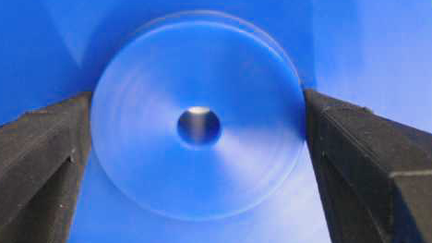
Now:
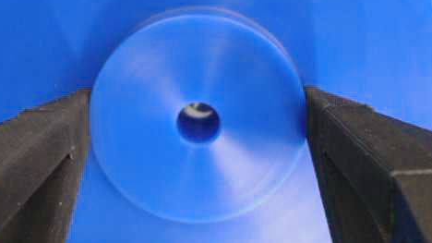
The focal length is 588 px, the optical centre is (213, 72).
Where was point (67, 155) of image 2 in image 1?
on the gripper
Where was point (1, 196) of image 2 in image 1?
on the gripper
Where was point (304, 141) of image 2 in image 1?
moved
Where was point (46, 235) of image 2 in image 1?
on the gripper
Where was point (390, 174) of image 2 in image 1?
on the gripper
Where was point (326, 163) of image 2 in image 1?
on the gripper
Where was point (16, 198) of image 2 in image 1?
on the gripper
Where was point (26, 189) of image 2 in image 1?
on the gripper
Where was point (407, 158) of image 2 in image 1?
on the gripper
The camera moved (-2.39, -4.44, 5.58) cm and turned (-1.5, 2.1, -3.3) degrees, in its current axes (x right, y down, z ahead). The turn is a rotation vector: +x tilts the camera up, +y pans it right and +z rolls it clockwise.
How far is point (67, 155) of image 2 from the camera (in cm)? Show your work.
Same point in image 1: it moves with the camera, so can't triangulate
Depth ≈ 14.1 cm
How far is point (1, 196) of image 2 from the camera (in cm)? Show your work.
Same point in image 1: it moves with the camera, so can't triangulate
Depth ≈ 10.4 cm
